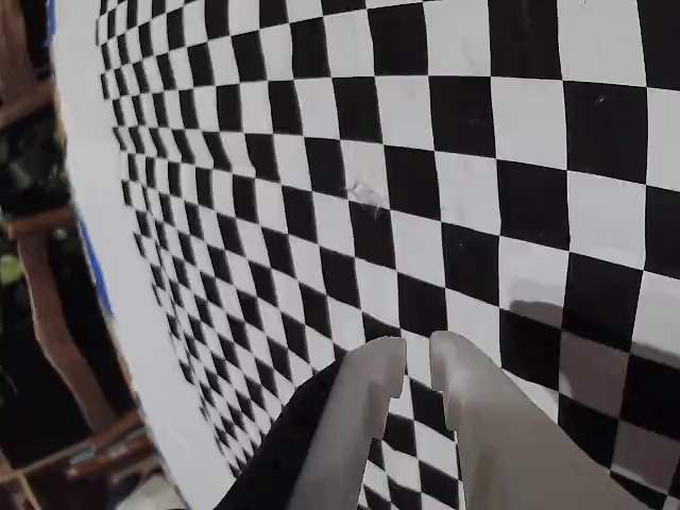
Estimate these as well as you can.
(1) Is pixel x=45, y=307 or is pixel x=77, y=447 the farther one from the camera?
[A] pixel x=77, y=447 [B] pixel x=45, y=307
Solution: [A] pixel x=77, y=447
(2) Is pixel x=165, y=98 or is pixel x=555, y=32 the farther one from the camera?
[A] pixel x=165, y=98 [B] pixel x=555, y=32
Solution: [A] pixel x=165, y=98
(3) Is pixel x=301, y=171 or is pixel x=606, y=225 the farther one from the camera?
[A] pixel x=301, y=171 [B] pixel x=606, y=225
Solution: [A] pixel x=301, y=171
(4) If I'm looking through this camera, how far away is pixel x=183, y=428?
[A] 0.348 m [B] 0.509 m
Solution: [B] 0.509 m
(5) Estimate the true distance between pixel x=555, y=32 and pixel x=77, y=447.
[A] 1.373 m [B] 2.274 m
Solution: [A] 1.373 m
